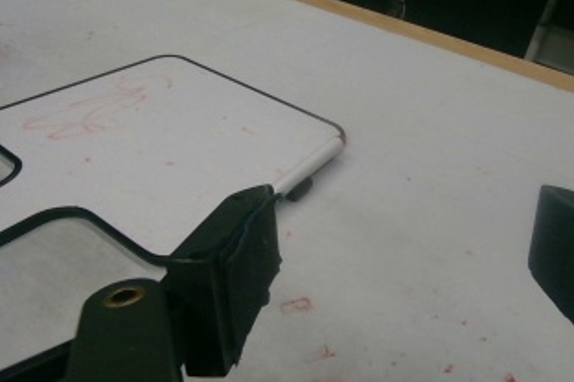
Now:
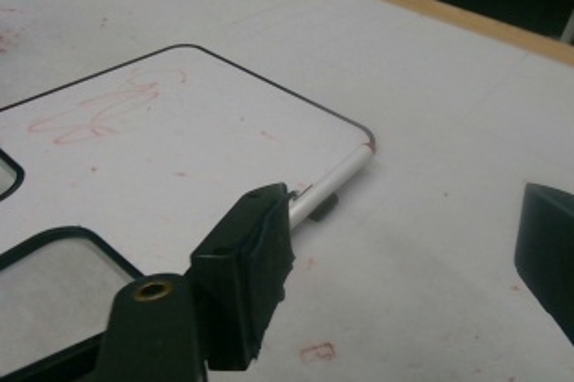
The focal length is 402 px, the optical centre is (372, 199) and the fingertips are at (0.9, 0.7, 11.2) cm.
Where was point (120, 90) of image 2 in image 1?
[109, 94]
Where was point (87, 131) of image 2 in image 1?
[79, 128]
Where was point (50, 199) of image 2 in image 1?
[47, 184]
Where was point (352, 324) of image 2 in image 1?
[327, 283]
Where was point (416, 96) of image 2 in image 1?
[383, 98]
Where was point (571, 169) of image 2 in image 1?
[524, 160]
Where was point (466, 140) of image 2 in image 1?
[429, 135]
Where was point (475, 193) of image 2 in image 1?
[437, 179]
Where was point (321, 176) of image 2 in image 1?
[296, 164]
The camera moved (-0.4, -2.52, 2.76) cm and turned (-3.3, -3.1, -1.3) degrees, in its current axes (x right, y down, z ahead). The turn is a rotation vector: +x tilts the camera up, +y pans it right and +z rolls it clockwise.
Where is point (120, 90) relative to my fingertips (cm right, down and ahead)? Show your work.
Match in image 1: (109, 94)
Lens distortion: small
Without the rotation = (109, 94) rotated by (3.3, 3.1, 1.3) degrees = (138, 67)
Parallax in y = 67 − 90 = -23 px
Pixels from centre = 67 − 199 = -132 px
Depth = (focal length × move down − pixels from centre × move ahead) / parallax = (402 × (-2.52) − (-132) × 2.76) / (-23) = (-1013.04 − (-364.32)) / (-23) = -648.72 / (-23) = 28.2 cm
Right of the camera ≈ -17.9 cm
Down from the camera ≈ -7.7 cm
From the fingertips = (right, down, depth) − fingertips = (-17.9, -7.7, 28.2) − (0.9, 0.7, 11.2) = (-18.8, -8.4, 17.0) cm
Between the fingers? no
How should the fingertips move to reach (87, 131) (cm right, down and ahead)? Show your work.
Match in image 1: (79, 128)
Lens distortion: small
Without the rotation = (79, 128) rotated by (3.3, 3.1, 1.3) degrees = (110, 101)
Parallax in y = 101 − 131 = -30 px
Pixels from centre = 101 − 199 = -98 px
Depth = (focal length × move down − pixels from centre × move ahead) / parallax = (402 × (-2.52) − (-98) × 2.76) / (-30) = (-1013.04 − (-270.48)) / (-30) = -742.56 / (-30) = 24.8 cm
Right of the camera ≈ -17.9 cm
Down from the camera ≈ -4.3 cm
From the fingertips = (right, down, depth) − fingertips = (-17.9, -4.3, 24.8) − (0.9, 0.7, 11.2) = (-18.8, -5.0, 13.6) cm
Between the fingers? no
